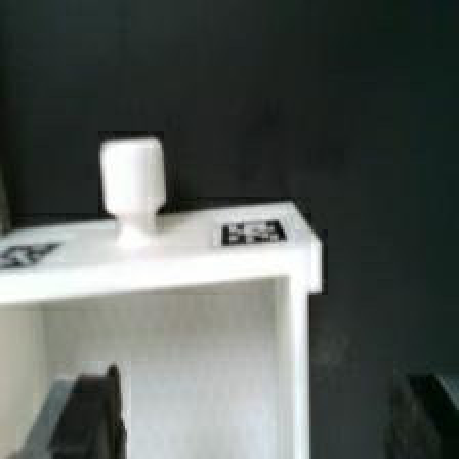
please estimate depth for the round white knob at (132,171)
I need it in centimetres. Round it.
Approx. 10 centimetres
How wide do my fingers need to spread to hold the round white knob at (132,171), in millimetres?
Approx. 20 millimetres
